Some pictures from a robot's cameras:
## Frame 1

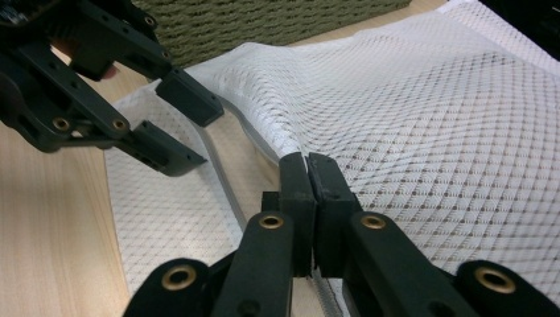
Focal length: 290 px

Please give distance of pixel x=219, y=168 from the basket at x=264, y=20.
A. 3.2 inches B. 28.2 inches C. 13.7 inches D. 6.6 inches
D.
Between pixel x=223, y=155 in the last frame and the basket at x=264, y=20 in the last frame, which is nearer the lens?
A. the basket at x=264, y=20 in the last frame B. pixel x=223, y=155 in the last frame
B.
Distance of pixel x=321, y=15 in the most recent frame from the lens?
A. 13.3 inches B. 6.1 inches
A.
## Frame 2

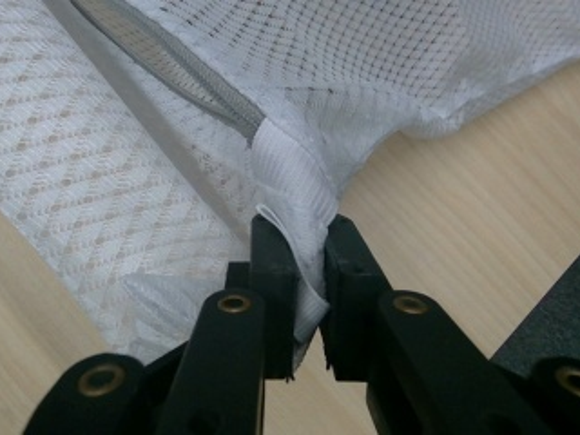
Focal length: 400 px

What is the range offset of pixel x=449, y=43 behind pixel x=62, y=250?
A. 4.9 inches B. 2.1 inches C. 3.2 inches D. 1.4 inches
A.
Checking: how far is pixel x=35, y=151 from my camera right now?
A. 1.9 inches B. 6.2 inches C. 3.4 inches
B.
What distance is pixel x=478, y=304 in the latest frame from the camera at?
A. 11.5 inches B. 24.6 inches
A.
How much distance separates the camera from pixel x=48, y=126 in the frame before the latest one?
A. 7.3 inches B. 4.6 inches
B.
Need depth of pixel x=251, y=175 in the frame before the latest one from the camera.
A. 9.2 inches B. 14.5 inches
A.
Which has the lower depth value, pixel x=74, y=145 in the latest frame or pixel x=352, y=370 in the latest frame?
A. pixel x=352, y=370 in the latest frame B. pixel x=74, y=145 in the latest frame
A.
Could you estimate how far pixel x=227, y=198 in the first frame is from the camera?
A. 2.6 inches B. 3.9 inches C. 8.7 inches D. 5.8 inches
C.
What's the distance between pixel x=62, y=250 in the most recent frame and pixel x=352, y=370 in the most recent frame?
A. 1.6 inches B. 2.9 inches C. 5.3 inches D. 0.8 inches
C.
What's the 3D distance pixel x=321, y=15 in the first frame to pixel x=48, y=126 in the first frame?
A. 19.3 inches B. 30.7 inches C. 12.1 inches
C.
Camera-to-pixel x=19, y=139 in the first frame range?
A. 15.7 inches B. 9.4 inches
B.
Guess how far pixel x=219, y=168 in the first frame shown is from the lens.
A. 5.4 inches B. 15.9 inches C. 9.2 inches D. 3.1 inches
C.
